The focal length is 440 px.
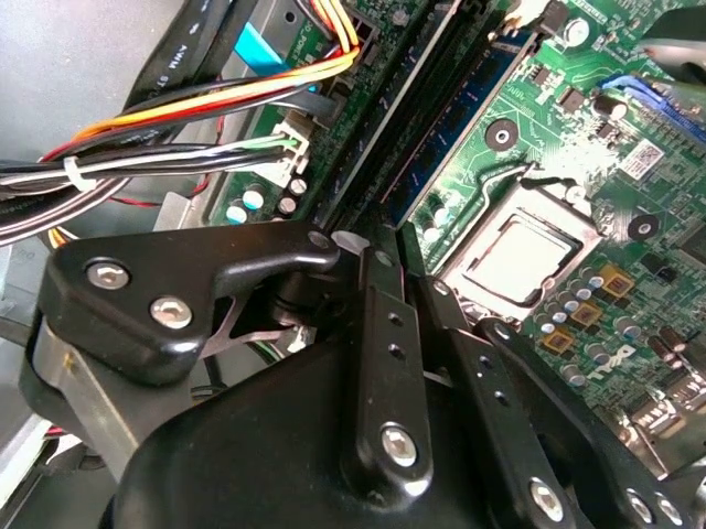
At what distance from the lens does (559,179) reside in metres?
0.167

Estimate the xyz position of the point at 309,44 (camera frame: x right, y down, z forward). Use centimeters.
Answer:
(-1.4, -7.3, 14.6)

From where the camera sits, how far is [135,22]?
15.7 centimetres

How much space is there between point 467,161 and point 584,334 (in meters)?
0.107

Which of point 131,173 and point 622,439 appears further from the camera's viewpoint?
point 622,439

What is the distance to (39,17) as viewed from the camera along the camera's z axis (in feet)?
0.511

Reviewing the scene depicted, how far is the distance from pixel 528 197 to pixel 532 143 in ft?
0.067

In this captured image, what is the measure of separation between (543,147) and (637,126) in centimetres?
3.3

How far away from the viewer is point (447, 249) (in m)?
0.183

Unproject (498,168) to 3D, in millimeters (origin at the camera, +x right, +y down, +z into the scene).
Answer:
(55, -35, 165)

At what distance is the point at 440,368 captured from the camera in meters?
0.100

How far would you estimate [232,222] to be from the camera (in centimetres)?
17.2

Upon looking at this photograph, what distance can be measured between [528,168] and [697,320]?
4.76 inches

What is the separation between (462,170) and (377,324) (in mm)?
94

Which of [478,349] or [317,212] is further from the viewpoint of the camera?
[317,212]

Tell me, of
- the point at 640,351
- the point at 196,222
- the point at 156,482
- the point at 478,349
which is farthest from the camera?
the point at 640,351

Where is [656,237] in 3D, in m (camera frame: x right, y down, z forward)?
(0.127, -0.010, 0.180)

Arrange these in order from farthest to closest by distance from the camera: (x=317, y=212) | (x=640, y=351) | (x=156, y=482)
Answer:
(x=640, y=351) > (x=317, y=212) > (x=156, y=482)

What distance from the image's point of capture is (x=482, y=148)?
0.530ft

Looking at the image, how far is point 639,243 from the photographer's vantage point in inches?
7.13

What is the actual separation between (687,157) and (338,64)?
13.8 cm

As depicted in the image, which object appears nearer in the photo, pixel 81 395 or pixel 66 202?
pixel 81 395

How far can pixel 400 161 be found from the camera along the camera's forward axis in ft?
0.515
